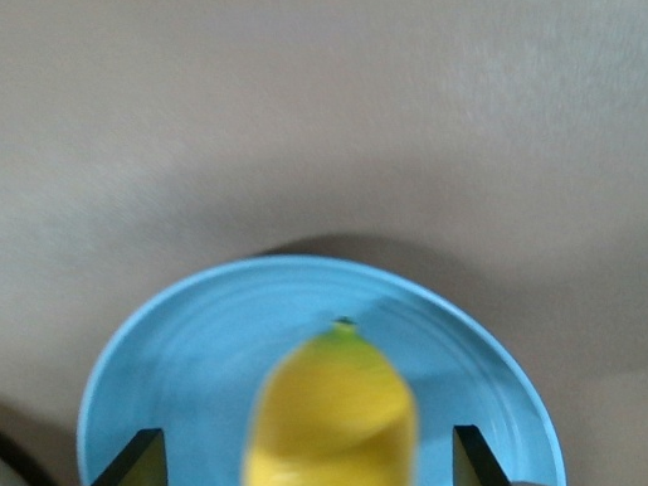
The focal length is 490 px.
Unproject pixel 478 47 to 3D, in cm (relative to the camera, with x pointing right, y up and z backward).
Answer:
(5.7, 7.2, -17.9)

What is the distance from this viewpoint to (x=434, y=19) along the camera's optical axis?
18.0cm

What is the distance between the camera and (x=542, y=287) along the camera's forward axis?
0.190 meters

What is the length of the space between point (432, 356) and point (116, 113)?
0.547ft

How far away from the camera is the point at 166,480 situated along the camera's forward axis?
0.491 ft

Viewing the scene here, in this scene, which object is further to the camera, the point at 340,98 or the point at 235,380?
the point at 235,380

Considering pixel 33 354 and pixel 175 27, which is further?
pixel 33 354

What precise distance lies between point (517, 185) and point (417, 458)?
122 mm

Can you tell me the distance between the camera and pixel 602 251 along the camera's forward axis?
183mm

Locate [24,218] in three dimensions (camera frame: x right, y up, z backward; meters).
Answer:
(-0.139, 0.011, -0.230)

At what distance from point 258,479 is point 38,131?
176 mm

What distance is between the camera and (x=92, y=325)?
0.234m

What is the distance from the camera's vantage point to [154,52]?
0.666ft

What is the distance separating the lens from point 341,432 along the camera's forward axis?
159 mm

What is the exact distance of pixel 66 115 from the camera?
0.216 m

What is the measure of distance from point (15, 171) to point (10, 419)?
13.0cm

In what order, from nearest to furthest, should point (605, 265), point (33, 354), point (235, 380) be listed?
point (605, 265)
point (235, 380)
point (33, 354)

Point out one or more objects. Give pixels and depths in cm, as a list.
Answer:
- lemon (334, 443): 15.8 cm
- blue plate (189, 367): 21.8 cm
